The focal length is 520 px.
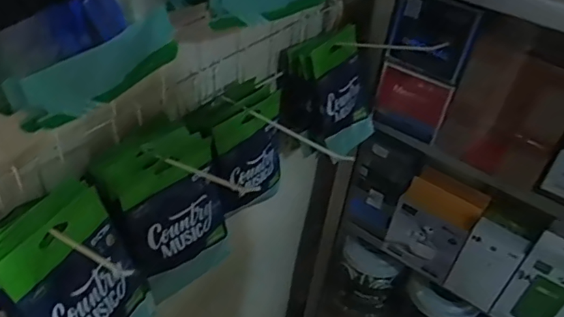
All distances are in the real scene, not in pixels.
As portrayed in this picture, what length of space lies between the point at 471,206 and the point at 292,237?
11.09 inches

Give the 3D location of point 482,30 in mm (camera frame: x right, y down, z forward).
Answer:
(232, -149, 655)

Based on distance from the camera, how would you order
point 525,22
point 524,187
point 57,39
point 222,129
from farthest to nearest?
point 524,187 > point 525,22 > point 222,129 > point 57,39

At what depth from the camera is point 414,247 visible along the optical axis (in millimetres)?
852

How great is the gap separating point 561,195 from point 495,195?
0.415 feet

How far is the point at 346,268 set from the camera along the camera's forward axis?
984 mm

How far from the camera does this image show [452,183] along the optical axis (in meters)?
0.831

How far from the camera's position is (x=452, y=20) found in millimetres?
673

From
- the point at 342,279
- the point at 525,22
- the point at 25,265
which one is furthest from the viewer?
the point at 342,279

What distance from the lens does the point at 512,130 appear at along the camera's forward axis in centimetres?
70.0

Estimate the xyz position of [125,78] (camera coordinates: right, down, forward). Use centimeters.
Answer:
(-9.9, -5.0, 32.0)

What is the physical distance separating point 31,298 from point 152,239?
12.9cm

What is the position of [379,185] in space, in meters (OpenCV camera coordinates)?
(0.155, 0.044, 0.862)

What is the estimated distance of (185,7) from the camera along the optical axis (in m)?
0.463

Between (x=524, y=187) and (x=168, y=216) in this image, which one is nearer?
(x=168, y=216)

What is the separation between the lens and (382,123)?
0.787 metres

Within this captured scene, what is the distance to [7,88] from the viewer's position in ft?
0.901

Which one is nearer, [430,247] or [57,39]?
[57,39]

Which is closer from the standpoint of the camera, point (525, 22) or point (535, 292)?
point (525, 22)

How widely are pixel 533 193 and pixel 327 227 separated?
0.357m

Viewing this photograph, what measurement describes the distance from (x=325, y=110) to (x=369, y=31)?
0.138m

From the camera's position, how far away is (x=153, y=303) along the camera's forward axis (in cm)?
47.9

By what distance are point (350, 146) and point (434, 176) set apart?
0.531ft
